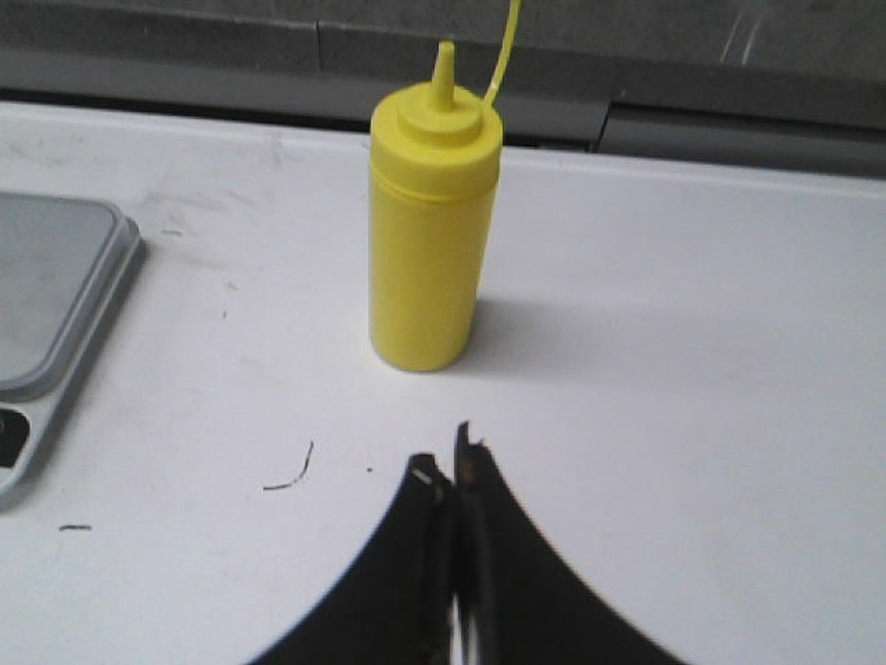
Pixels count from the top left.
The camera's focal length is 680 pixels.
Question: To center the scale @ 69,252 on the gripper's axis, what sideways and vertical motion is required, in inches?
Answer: 8.7 inches to the left / 1.4 inches down

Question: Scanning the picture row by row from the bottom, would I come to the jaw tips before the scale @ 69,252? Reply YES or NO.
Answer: YES

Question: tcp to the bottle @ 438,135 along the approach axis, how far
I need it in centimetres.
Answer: 20.1 centimetres

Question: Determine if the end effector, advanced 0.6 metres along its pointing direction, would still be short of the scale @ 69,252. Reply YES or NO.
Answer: NO

